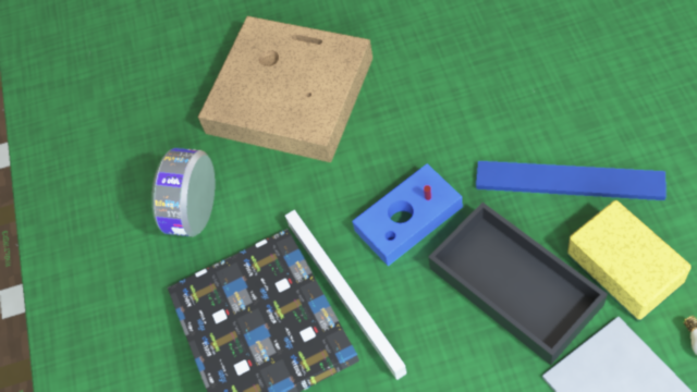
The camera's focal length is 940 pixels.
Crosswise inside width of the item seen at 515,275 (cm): 7
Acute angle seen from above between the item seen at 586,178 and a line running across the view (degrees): 8
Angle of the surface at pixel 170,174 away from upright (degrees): 83
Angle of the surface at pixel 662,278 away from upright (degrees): 89
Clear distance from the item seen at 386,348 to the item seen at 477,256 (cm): 8
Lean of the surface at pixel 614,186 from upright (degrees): 90
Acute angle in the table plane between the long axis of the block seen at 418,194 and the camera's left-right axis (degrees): 39
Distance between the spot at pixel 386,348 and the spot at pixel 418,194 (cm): 16
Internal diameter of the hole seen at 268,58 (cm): 2
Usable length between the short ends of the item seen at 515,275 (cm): 14
